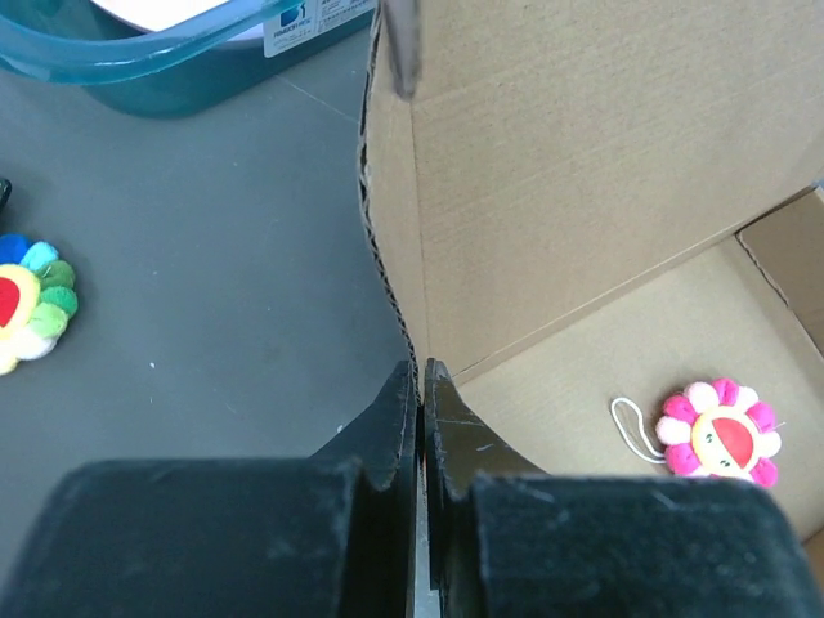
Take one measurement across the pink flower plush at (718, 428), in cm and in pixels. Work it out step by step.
Actual size: about 7.2 cm
Edge pixels: (658, 421), (778, 436)
Size in the image = sqrt((778 - 658)^2 + (436 - 421)^2) = 121 px
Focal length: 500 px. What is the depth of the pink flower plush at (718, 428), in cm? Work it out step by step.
Distance = focal length * actual size / size in the image = 500 * 7.2 / 121 = 29.8 cm
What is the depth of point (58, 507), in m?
0.033
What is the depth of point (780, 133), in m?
0.207
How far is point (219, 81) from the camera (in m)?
0.290
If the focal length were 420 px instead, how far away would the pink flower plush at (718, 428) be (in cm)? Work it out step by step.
Distance = focal length * actual size / size in the image = 420 * 7.2 / 121 = 25.0 cm
